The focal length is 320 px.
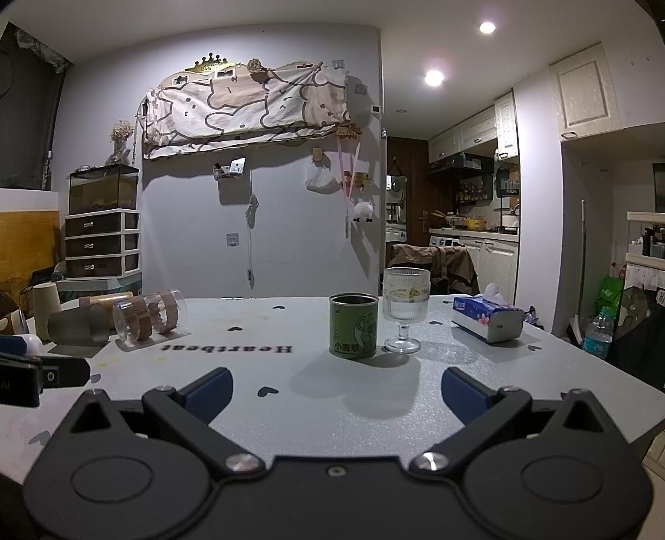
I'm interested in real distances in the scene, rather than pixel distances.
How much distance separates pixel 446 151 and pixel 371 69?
2.022 meters

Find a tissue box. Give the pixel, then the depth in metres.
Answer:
(489,319), 0.479 metres

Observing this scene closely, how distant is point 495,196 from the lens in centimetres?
283.1

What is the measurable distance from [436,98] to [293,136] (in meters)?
1.560

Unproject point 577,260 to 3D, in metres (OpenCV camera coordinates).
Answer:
(1.408, -0.080, 1.472)

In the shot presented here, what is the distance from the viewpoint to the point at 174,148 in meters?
1.249

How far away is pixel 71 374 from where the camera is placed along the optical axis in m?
0.139

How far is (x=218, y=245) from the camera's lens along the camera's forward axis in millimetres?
1374

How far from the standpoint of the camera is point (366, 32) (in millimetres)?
1296

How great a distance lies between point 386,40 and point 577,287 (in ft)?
5.833

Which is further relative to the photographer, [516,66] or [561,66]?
[516,66]

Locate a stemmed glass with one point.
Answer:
[404, 308]

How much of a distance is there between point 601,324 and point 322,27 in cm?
205.6

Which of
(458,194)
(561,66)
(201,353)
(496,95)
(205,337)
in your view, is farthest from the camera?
(458,194)

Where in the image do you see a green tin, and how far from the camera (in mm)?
(353, 326), 447 mm

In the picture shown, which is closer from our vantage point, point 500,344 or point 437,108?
point 500,344

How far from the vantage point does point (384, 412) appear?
31.0 centimetres

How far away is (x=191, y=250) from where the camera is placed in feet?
4.470

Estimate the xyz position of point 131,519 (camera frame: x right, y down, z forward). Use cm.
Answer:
(-3.4, 4.0, 3.3)

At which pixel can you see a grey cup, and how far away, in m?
[79,330], 0.408 m

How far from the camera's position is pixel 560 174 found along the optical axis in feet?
4.674
